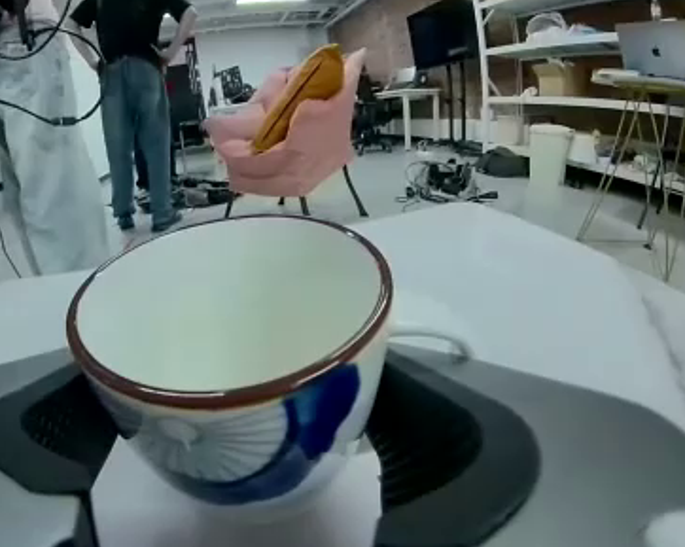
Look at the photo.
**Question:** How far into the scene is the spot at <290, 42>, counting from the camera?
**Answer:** About 429.2 cm

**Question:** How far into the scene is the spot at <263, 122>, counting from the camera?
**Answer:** About 99.0 cm

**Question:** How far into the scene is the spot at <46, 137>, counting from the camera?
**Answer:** About 35.8 cm

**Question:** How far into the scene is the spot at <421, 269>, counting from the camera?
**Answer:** About 25.8 cm

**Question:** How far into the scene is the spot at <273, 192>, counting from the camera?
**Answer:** About 113.8 cm

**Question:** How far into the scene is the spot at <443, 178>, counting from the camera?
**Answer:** About 184.5 cm

